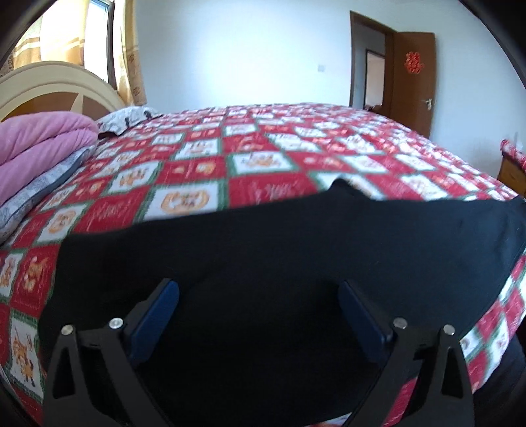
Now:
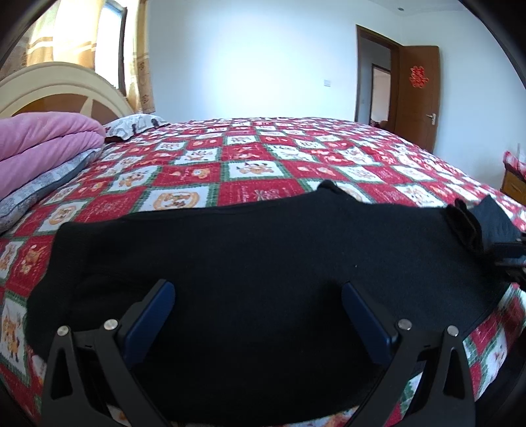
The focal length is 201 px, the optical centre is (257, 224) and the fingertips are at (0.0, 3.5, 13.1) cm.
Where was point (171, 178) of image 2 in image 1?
[175, 175]
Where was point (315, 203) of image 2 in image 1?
[331, 203]
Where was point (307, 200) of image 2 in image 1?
[322, 199]
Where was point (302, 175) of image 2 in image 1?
[310, 167]
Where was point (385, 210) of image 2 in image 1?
[397, 205]
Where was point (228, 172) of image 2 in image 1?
[234, 166]
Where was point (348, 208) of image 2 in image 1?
[361, 207]
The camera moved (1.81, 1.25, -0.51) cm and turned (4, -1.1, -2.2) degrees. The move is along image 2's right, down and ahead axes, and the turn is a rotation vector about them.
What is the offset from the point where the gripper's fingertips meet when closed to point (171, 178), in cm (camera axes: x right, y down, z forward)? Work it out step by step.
Match in image 1: (175, 175)
Lens distortion: too large to triangulate
Depth: about 26.3 cm
Right of the camera: about -12.1 cm
Down from the camera: about -6.4 cm
Offset = (right, down, depth) - fingertips = (-12.1, -6.4, 26.3) - (0.0, 3.5, 13.1) = (-12.1, -9.9, 13.2) cm
Between the fingers? no
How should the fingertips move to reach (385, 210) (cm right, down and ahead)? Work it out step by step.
Match in image 1: (397, 205)
Lens distortion: too large to triangulate
Depth: about 16.5 cm
Right of the camera: about 12.4 cm
Down from the camera: about -1.3 cm
Offset = (right, down, depth) - fingertips = (12.4, -1.3, 16.5) - (0.0, 3.5, 13.1) = (12.4, -4.8, 3.4) cm
Between the fingers? no
